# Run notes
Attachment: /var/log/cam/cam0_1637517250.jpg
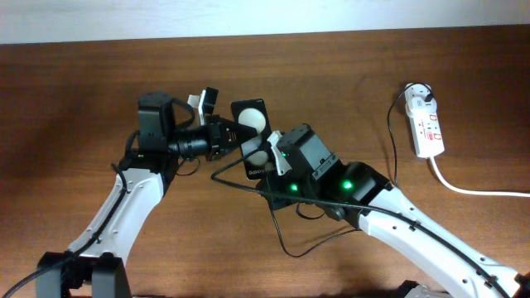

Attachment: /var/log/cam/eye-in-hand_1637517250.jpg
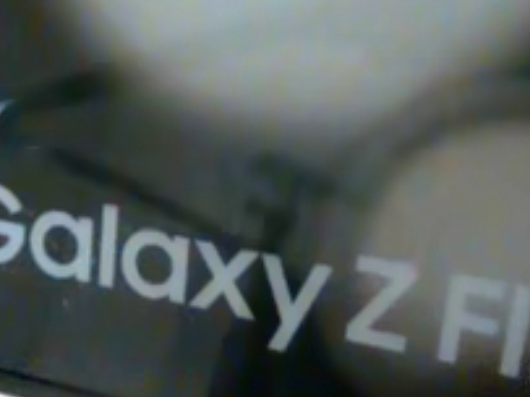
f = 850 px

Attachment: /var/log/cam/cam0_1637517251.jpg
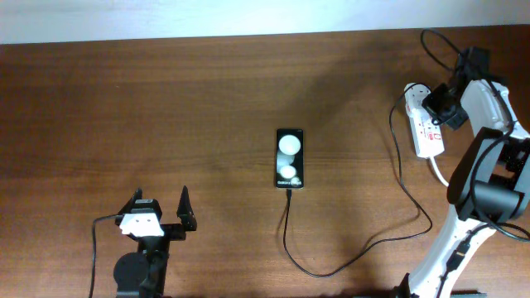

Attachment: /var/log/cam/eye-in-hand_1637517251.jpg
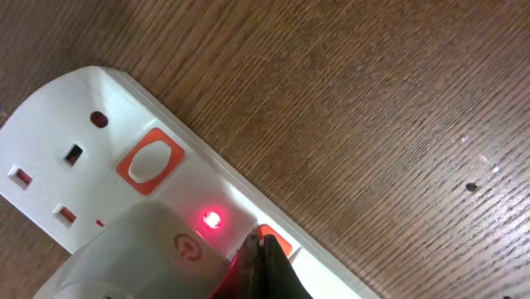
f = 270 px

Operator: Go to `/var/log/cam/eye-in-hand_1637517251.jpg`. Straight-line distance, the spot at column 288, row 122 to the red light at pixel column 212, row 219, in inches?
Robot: 1.8
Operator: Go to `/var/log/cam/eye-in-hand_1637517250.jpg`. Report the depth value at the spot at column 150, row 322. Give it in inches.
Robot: 2.5
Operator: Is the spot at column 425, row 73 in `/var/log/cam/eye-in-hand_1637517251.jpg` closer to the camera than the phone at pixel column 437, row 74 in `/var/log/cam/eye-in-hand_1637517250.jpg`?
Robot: No
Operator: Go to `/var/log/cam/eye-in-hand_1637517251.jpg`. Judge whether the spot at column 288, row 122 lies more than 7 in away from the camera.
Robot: No
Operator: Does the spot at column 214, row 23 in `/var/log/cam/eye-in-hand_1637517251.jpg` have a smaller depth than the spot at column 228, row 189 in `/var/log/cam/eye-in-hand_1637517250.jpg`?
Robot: No
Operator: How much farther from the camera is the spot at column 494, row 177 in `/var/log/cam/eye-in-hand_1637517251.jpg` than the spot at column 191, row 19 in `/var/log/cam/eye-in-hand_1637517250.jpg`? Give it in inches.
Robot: 1.5
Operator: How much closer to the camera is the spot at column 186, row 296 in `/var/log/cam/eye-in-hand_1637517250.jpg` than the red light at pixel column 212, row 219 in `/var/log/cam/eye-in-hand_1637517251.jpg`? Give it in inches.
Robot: 1.4
